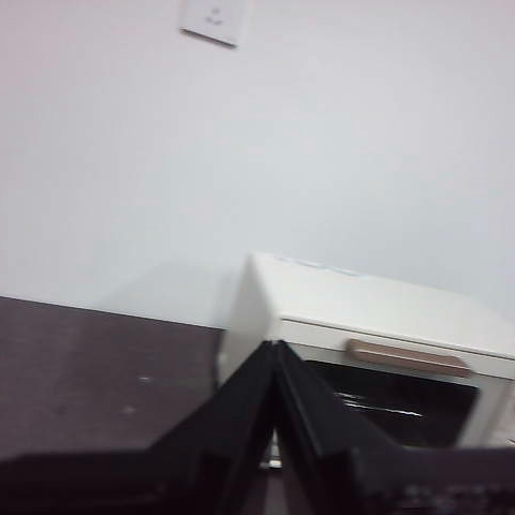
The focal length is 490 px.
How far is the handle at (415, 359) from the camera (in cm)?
51.0
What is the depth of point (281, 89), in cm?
76.6
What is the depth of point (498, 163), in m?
0.86
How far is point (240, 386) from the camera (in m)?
0.10
